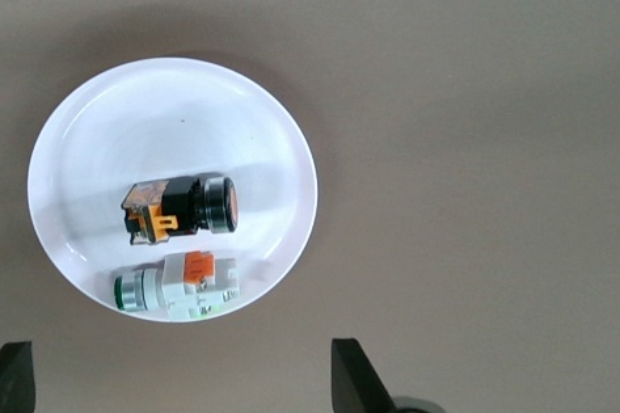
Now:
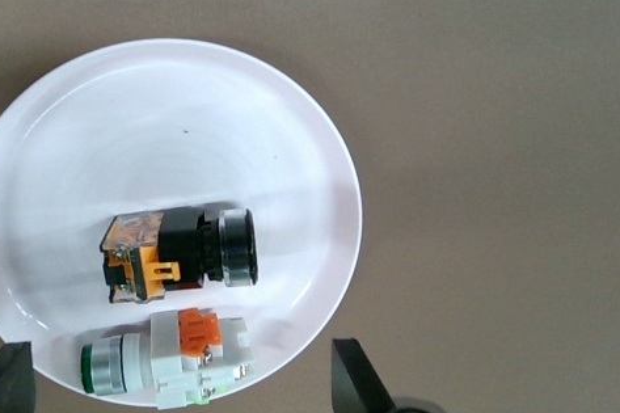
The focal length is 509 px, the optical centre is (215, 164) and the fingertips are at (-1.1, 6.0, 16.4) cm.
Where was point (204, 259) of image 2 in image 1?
[194, 214]
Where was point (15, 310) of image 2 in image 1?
[68, 251]
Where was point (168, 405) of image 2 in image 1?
[177, 319]
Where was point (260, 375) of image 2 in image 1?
[246, 300]
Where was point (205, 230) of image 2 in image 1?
[195, 193]
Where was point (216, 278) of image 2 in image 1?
[204, 227]
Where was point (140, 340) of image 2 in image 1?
[156, 273]
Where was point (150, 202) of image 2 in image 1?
[160, 173]
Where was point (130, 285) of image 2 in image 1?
[143, 232]
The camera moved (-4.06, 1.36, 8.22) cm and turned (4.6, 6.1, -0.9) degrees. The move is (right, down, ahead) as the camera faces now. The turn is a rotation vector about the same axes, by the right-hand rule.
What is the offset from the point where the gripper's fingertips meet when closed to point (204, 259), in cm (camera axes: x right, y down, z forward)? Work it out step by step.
In image 1: (194, 214)
Lens distortion: small
Corrected for the turn = (194, 214) rotated by (-4.6, -6.1, 0.9) degrees = (138, 256)
Shift in x = 138 - 204 = -66 px
Pixels from centre = 138 - 215 = -77 px
Depth = (focal length × move right - pixels from centre × move ahead) / shift = (509 × (-4.06) - (-77) × 8.22) / (-66) = (-2066.54 - (-632.94)) / (-66) = -1433.6 / (-66) = 21.7 cm
Right of the camera = (x - centre x) × depth / focal length = (204 - 215) × 21.7 / 509 = -0.5 cm
Down from the camera = (y - centre y) × depth / focal length = (259 - 164) × 21.7 / 509 = 4.1 cm
From the fingertips = (right, down, depth) - fingertips = (-0.5, 4.1, 21.7) - (-1.1, 6.0, 16.4) = (0.6, -1.9, 5.3) cm
If I closed now, would that point be between the fingertips? no
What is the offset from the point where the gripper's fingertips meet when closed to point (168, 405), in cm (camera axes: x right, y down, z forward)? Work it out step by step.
In image 1: (177, 319)
Lens distortion: small
Corrected for the turn = (177, 319) rotated by (-4.6, -6.1, 0.9) degrees = (117, 366)
Shift in x = 117 - 168 = -51 px
Pixels from centre = 117 - 215 = -98 px
Depth = (focal length × move right - pixels from centre × move ahead) / shift = (509 × (-4.06) - (-98) × 8.22) / (-51) = (-2066.54 - (-805.56)) / (-51) = -1260.98 / (-51) = 24.7 cm
Right of the camera = (x - centre x) × depth / focal length = (168 - 215) × 24.7 / 509 = -2.3 cm
Down from the camera = (y - centre y) × depth / focal length = (405 - 164) × 24.7 / 509 = 11.7 cm
From the fingertips = (right, down, depth) - fingertips = (-2.3, 11.7, 24.7) - (-1.1, 6.0, 16.4) = (-1.2, 5.7, 8.3) cm
If I closed now, would that point be between the fingertips? no
